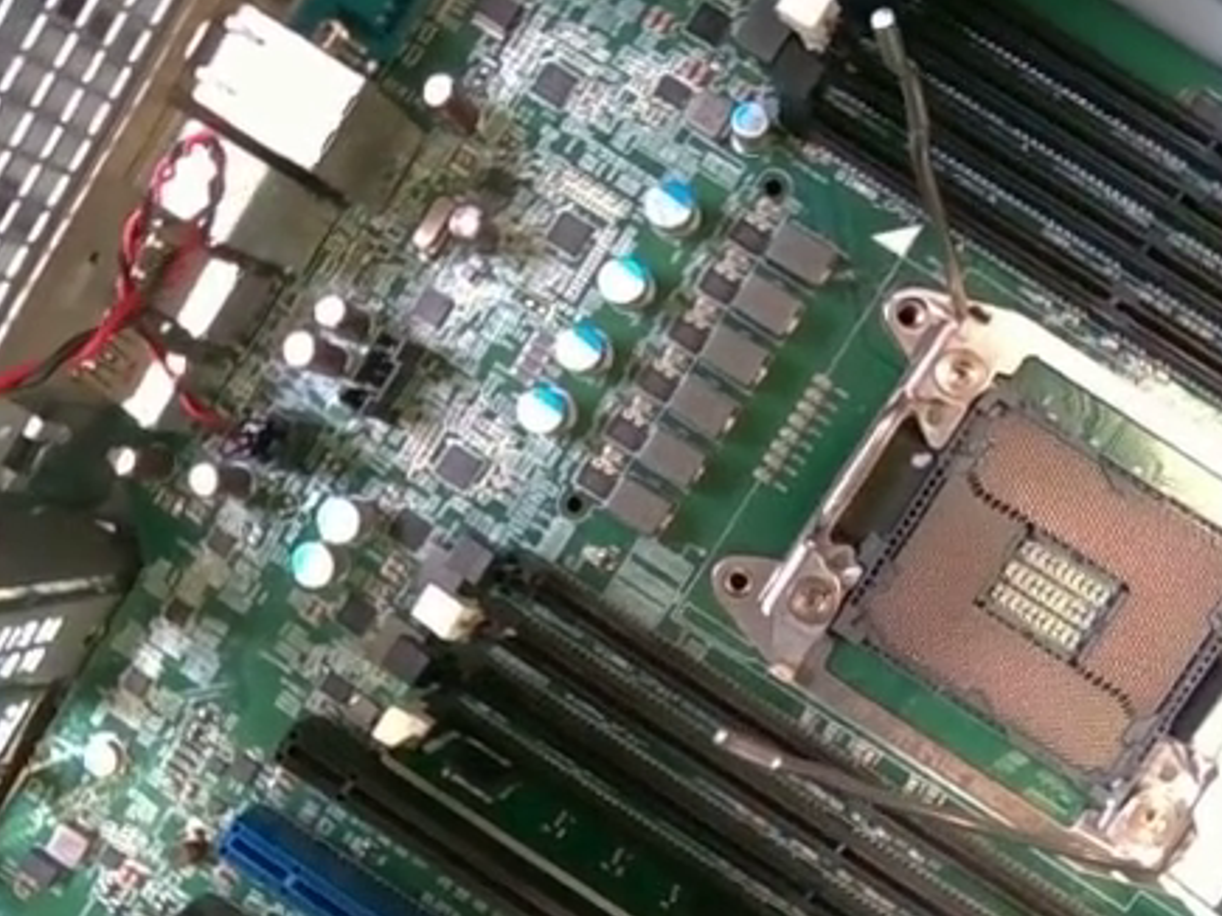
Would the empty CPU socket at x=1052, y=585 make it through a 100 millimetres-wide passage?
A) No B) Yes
B
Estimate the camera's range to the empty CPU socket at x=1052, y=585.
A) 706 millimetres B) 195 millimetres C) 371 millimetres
B
